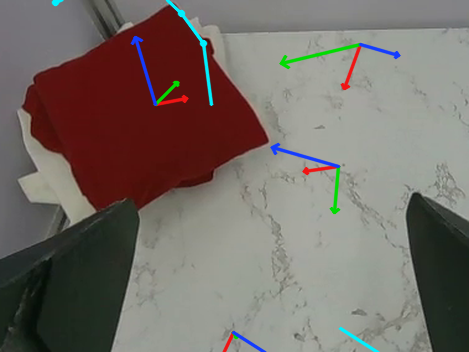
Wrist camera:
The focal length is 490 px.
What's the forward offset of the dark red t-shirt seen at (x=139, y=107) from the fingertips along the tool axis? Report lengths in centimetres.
About 28.2 centimetres
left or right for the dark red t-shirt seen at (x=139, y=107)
Left
